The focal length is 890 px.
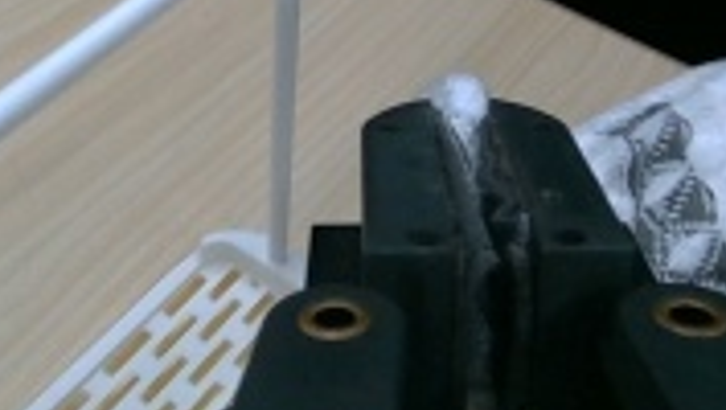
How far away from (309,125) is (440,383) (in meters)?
0.367

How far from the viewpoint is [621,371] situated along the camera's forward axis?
6.9cm

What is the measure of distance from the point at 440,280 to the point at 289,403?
0.066ft

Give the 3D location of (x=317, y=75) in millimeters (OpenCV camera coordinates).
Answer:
(-23, -68, 463)

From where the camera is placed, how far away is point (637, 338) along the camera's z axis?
0.224 feet

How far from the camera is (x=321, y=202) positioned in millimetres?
410

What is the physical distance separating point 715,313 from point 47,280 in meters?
0.339

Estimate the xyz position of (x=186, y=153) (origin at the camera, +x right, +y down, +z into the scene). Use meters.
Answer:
(-0.083, -0.025, 0.423)

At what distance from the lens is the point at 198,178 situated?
41.4 centimetres

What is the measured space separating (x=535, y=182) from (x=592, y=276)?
0.012 m

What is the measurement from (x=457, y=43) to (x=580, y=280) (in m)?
0.423

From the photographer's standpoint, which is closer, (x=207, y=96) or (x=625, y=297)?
(x=625, y=297)

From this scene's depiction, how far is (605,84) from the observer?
477mm

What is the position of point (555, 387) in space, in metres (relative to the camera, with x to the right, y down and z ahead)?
(0.017, 0.016, 0.079)

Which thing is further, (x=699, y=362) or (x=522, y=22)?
(x=522, y=22)

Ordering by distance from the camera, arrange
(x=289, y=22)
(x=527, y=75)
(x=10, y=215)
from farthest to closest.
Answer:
(x=527, y=75) > (x=10, y=215) > (x=289, y=22)

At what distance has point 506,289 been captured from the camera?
83 millimetres

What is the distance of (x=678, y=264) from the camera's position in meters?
0.115

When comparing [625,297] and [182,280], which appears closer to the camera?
[625,297]

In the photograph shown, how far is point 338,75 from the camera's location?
0.464 metres

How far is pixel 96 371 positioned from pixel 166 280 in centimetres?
4.4

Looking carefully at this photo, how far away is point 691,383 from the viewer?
6.3cm

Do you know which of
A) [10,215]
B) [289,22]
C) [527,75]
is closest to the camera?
[289,22]
